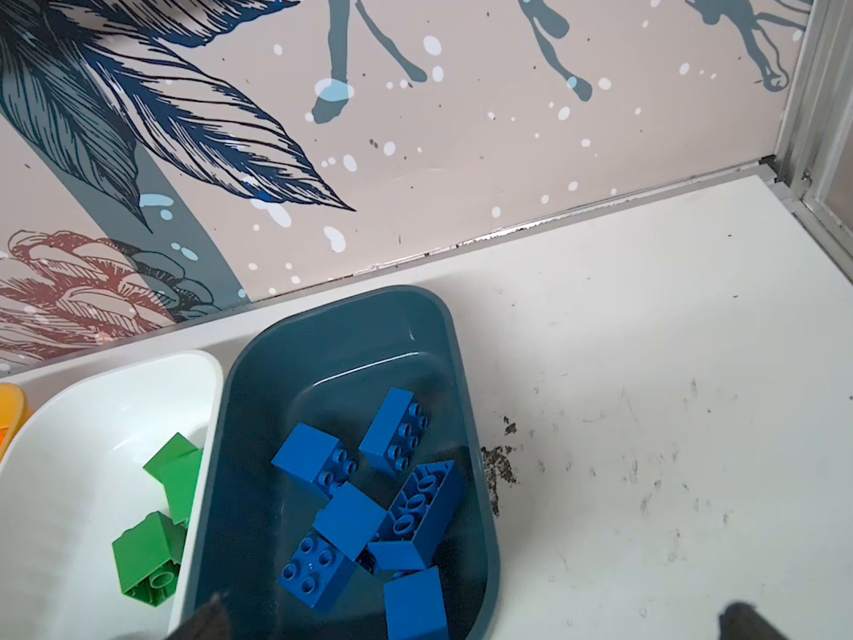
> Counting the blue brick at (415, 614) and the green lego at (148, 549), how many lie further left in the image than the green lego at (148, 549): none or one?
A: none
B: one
A
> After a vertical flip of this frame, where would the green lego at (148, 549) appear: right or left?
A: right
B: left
B
